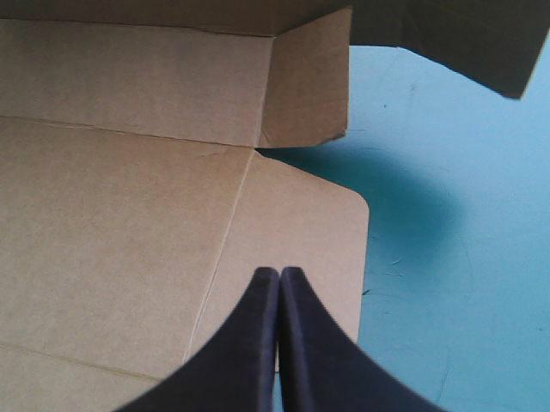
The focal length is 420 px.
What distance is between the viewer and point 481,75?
25.6cm

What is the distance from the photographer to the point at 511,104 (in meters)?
0.357

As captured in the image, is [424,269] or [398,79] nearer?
[424,269]

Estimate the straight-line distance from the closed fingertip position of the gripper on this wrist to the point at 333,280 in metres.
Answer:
0.141

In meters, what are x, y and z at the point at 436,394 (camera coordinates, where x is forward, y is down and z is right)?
(0.224, 0.109, 0.085)

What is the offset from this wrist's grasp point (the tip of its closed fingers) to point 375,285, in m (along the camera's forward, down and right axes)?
(0.140, 0.029, 0.061)

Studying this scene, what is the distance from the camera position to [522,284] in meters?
0.259

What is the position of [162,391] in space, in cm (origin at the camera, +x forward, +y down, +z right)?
(6.3, 3.0, -1.6)

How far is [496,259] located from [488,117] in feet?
0.437

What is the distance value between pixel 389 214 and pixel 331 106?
0.281 ft

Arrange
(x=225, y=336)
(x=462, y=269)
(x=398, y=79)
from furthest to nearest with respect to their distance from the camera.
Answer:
(x=398, y=79), (x=462, y=269), (x=225, y=336)

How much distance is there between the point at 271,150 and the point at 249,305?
245mm

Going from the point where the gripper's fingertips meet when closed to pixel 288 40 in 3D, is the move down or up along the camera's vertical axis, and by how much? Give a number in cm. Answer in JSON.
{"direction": "up", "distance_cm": 13.2}

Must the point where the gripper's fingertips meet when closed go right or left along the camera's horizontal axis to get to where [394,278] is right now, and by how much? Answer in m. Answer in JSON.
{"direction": "right", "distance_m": 0.073}

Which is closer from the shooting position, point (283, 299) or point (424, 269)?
point (283, 299)

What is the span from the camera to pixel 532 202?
29.5cm

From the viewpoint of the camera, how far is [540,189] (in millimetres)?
302

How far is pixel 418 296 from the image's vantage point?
10.13 inches

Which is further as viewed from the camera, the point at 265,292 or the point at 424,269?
the point at 424,269

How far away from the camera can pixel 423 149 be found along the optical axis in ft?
1.082

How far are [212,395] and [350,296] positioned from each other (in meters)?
0.201

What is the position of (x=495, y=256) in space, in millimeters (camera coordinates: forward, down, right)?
(271, 45, 140)

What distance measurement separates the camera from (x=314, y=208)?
0.290m

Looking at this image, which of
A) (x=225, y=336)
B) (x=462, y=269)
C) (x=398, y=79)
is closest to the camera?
(x=225, y=336)

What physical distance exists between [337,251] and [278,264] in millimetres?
40

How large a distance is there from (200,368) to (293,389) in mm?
16

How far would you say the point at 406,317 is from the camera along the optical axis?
25.0cm
